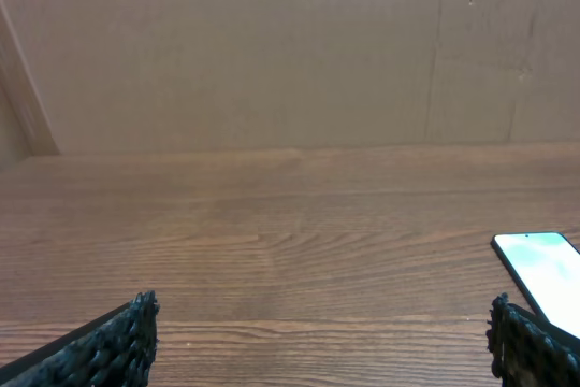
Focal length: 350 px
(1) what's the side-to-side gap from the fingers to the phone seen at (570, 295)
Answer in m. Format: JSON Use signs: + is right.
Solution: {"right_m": 0.213}
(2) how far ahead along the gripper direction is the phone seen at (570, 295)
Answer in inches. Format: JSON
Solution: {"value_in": 6.4}
